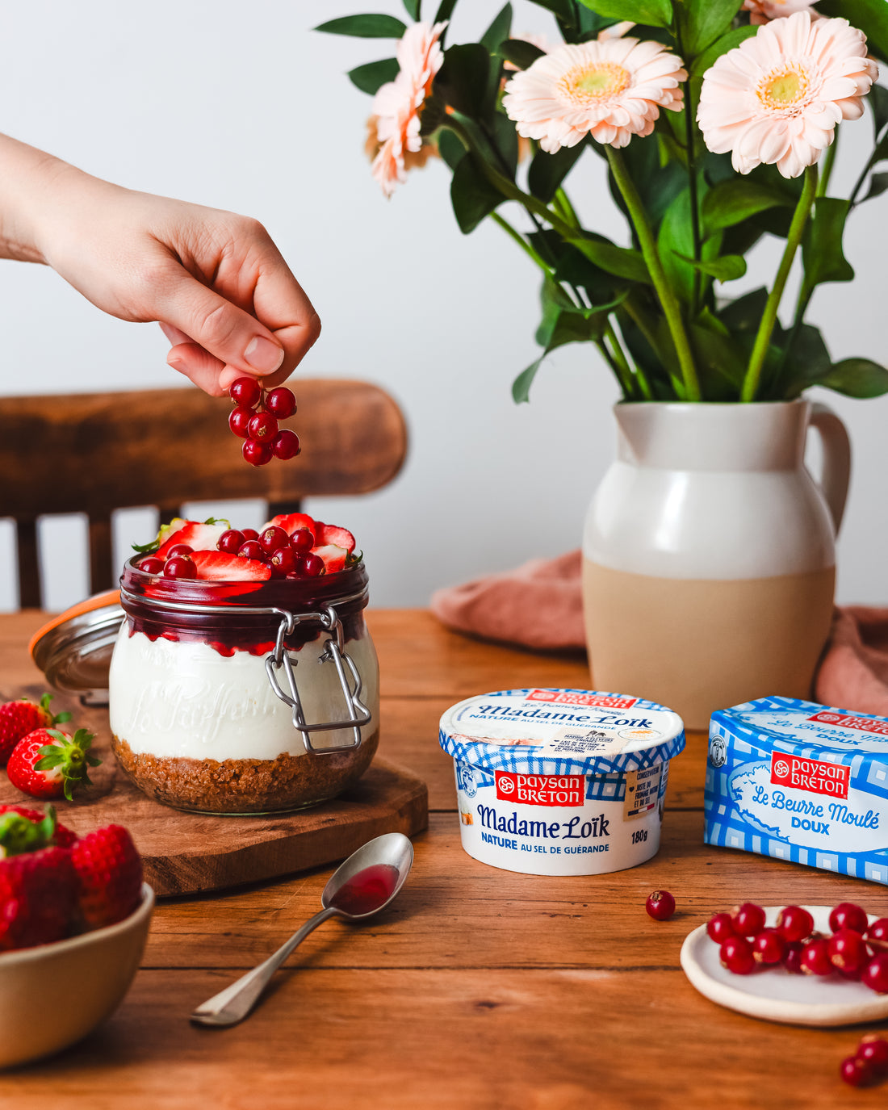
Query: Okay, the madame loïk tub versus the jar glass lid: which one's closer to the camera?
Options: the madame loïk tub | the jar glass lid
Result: the madame loïk tub
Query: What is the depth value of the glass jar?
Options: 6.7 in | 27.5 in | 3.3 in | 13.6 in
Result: 27.5 in
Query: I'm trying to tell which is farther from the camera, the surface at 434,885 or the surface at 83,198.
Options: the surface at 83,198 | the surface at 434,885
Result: the surface at 83,198
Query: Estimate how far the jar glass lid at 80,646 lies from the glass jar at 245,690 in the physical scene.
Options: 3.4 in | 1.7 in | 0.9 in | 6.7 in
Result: 6.7 in
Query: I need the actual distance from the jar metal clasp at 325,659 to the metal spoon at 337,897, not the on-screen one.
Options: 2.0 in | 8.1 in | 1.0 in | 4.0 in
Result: 4.0 in
